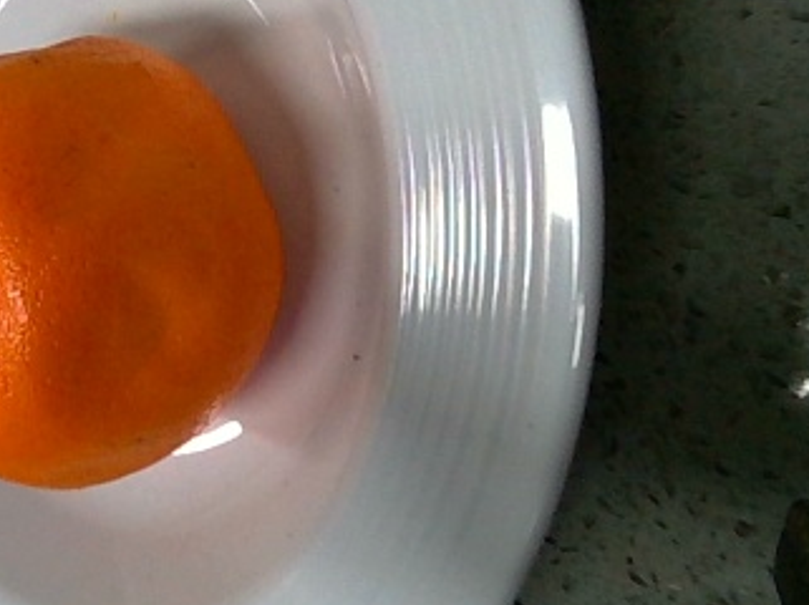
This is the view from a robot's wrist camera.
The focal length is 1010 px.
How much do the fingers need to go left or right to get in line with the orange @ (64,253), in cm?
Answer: 3.5 to the left
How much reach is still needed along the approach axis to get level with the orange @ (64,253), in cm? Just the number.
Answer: 4.5
